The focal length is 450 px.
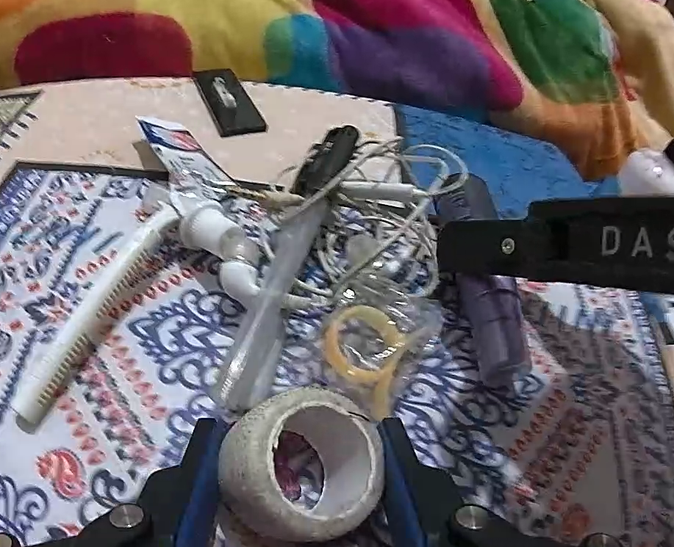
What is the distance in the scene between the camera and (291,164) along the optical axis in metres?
0.21

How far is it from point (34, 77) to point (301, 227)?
0.881ft

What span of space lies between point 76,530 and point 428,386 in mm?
118

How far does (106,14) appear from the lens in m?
0.26

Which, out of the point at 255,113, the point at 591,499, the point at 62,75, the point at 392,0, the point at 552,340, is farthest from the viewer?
the point at 392,0

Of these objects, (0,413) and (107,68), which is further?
(107,68)

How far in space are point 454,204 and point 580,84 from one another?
0.914ft

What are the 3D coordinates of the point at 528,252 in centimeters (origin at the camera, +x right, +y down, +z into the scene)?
(5.6, -0.7, 12.3)

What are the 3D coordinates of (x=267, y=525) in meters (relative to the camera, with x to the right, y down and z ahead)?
(-0.014, 0.055, 0.087)

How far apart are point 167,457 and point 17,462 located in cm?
4.8

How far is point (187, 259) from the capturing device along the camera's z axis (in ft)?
0.52

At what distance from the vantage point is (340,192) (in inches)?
6.59

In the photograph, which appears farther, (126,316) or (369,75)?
(369,75)

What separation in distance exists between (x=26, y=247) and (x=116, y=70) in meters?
0.19

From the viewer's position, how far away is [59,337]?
119 millimetres

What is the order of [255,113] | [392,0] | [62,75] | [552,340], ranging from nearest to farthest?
[552,340]
[255,113]
[62,75]
[392,0]

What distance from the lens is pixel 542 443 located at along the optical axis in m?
0.14

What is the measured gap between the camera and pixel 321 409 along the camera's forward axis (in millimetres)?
103

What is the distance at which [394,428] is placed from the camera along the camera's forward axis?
10.6 cm

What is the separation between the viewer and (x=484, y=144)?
26.1 centimetres

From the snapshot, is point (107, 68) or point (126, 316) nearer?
point (126, 316)

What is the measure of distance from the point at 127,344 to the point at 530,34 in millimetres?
395

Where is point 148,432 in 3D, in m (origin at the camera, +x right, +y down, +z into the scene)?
(-0.054, 0.045, 0.116)
